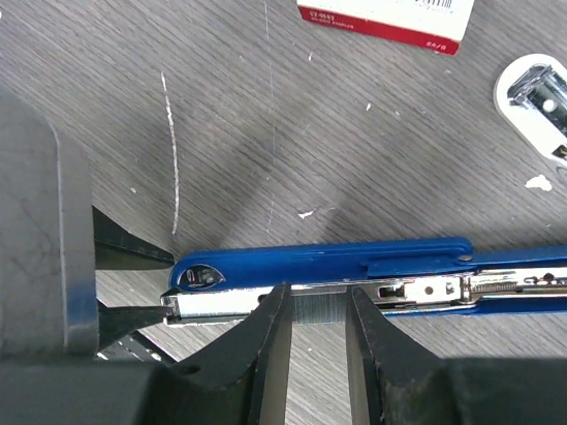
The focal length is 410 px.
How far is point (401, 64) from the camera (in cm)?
17.7
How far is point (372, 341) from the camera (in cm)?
9.1
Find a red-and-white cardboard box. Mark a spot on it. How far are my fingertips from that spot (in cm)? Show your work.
Where the fingertips would meet: at (318, 295), depth: about 14.9 cm
Red-and-white cardboard box: at (426, 20), depth: about 15.5 cm
Ahead = object depth - fingertip depth = 15.5 - 14.9 = 0.6 cm
Right of the fingertips: about 4.1 cm
Down from the fingertips: about -10.5 cm
Distance = sqrt(ahead^2 + right^2 + down^2) = sqrt(0.6^2 + 4.1^2 + (-10.5)^2) = 11.3 cm
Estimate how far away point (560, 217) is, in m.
0.180
